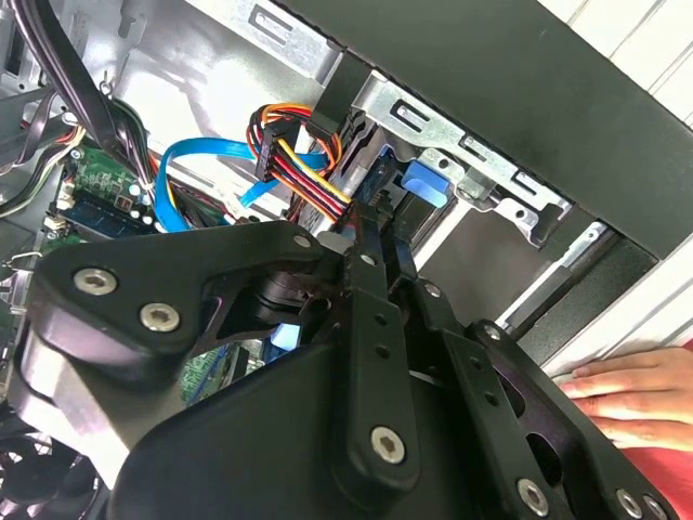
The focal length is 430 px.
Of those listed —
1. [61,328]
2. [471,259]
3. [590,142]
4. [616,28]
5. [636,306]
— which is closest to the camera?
[61,328]

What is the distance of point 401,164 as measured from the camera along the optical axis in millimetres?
156

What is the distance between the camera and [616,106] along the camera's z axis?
0.12 meters

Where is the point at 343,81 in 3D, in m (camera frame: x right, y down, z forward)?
(0.000, -0.051, 0.125)

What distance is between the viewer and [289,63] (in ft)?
0.40

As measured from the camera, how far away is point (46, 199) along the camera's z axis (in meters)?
0.32

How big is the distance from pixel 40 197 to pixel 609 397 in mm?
492

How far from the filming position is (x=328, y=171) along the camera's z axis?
20.0 centimetres

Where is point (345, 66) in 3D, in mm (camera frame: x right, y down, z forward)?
(0, -55, 123)

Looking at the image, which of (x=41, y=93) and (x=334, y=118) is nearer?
(x=334, y=118)

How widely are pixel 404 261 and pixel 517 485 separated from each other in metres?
0.08

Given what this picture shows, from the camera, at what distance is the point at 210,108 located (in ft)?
0.95

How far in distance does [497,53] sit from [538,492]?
106 millimetres

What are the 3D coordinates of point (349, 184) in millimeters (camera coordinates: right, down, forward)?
(2, -28, 165)

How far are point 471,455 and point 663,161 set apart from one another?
0.383ft

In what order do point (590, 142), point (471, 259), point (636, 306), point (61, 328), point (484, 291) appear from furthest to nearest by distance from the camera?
point (636, 306)
point (471, 259)
point (484, 291)
point (590, 142)
point (61, 328)

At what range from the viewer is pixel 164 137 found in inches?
11.84

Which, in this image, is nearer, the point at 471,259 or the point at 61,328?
the point at 61,328

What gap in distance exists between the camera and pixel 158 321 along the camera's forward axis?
0.07m

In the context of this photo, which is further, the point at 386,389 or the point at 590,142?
the point at 590,142

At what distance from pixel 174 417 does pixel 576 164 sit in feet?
0.43

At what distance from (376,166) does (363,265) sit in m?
0.06

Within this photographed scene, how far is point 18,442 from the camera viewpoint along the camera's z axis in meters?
0.33
